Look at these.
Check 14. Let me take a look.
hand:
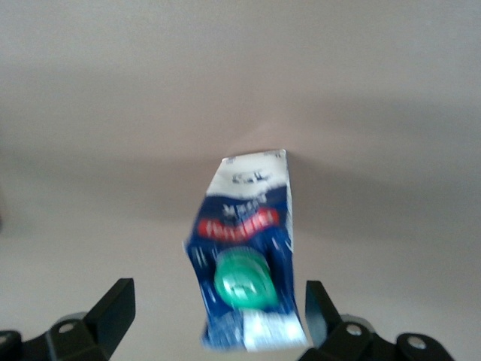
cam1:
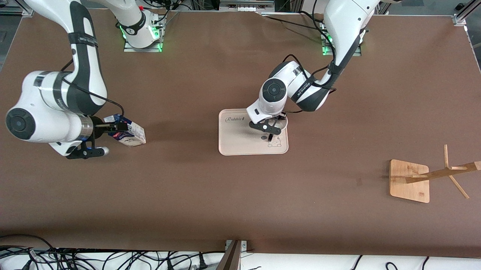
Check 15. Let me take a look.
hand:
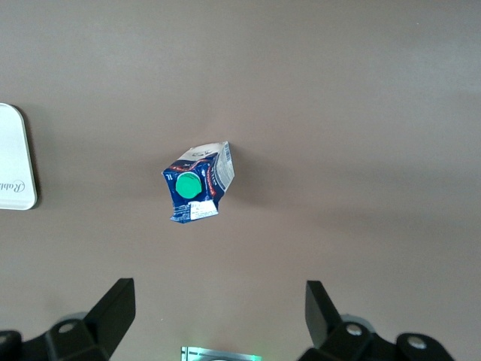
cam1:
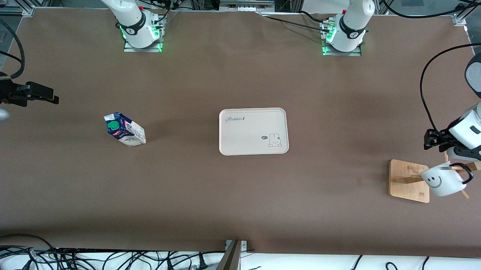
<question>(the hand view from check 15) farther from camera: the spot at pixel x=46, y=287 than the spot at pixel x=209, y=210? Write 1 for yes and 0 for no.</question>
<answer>1</answer>
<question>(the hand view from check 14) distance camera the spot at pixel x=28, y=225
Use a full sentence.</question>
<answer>The spot at pixel x=28, y=225 lies at roughly 16.3 inches from the camera.</answer>
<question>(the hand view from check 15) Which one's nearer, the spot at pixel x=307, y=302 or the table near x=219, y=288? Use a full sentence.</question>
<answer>Comparing how far the spot at pixel x=307, y=302 and the table near x=219, y=288 are from the camera, the nearer is the spot at pixel x=307, y=302.</answer>
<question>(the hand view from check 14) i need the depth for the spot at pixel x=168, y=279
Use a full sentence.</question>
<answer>The spot at pixel x=168, y=279 appears at a camera distance of 17.0 inches.</answer>
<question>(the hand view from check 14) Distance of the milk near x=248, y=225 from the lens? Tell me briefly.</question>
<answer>The scene depth at the milk near x=248, y=225 is 8.3 inches.</answer>
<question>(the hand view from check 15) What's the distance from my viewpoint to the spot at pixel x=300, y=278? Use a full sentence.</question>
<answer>The camera is separated from the spot at pixel x=300, y=278 by 24.3 inches.</answer>
